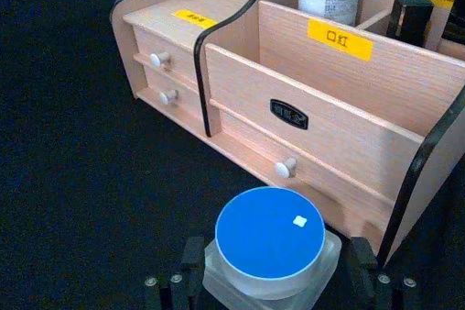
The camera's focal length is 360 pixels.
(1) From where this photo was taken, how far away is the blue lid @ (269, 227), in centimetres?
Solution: 17.6 cm
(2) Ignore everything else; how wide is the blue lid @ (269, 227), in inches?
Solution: 2.1 in
